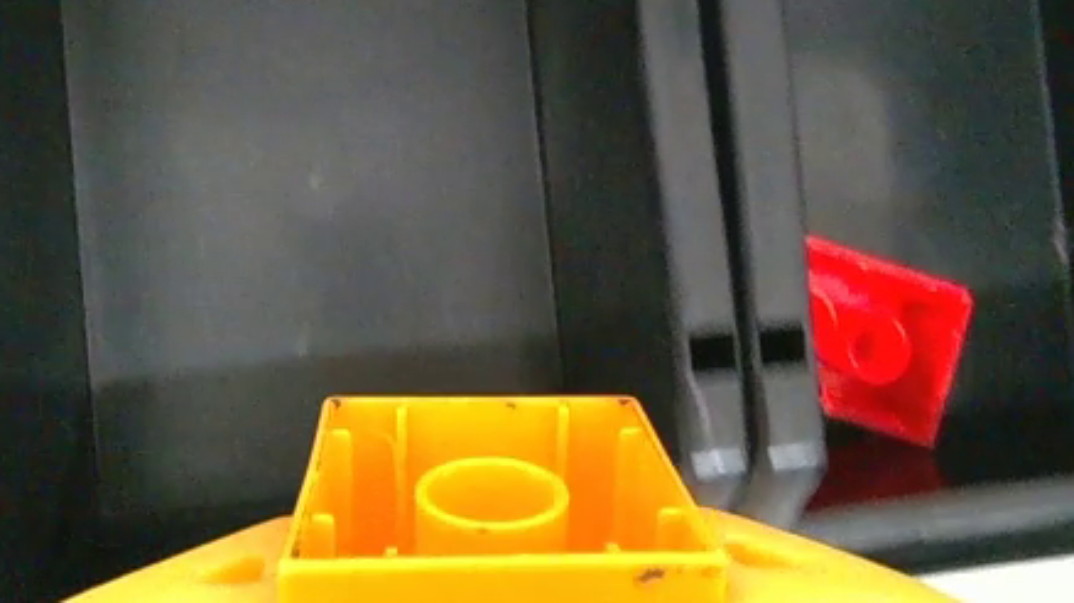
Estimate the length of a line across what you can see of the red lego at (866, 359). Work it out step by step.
Real span ≈ 3.2 cm
Opposite edges: (848, 421), (894, 265)
Span in pixels = √((894 - 848)² + (421 - 265)²) = 163 px
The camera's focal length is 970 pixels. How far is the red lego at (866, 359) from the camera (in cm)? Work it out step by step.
Distance = focal length · real span / span in pixels = 970 · 3.2 / 163 = 19.0 cm
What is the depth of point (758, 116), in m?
0.14
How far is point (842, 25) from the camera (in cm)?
21.9
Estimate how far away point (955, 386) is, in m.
0.22
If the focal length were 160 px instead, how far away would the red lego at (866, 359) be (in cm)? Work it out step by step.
Distance = focal length · real span / span in pixels = 160 · 3.2 / 163 = 3.1 cm
